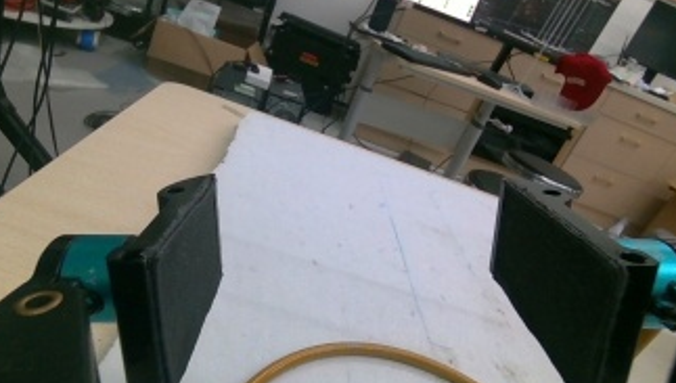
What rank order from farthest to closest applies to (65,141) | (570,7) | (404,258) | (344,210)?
1. (570,7)
2. (65,141)
3. (344,210)
4. (404,258)

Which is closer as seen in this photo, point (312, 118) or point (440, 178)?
point (440, 178)

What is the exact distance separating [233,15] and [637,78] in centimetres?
267.9

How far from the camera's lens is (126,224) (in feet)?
0.81

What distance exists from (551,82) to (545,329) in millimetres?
2293

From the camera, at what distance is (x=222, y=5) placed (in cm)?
293.7

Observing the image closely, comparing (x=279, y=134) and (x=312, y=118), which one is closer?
(x=279, y=134)

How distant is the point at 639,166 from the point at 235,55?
256.2cm

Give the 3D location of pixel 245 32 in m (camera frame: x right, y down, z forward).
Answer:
(-0.597, -1.027, 2.876)

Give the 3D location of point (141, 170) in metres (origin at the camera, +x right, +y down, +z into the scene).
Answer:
(-0.136, -0.014, 0.305)

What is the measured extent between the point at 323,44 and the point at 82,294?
266.0 centimetres

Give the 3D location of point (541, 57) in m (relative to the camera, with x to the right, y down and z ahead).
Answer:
(0.903, -0.599, 2.060)

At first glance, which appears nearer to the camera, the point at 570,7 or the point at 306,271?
the point at 306,271

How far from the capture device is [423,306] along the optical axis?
0.26 meters

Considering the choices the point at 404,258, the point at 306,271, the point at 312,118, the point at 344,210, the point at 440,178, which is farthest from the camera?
the point at 312,118

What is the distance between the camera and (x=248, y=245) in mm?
250

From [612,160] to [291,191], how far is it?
10.271 ft

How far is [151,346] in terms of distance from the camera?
0.237 feet

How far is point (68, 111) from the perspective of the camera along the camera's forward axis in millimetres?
1735

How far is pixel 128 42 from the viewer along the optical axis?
9.382 feet

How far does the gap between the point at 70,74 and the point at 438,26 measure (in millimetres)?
1841

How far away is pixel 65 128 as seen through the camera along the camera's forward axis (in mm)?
1620

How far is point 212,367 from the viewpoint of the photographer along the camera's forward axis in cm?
17.0
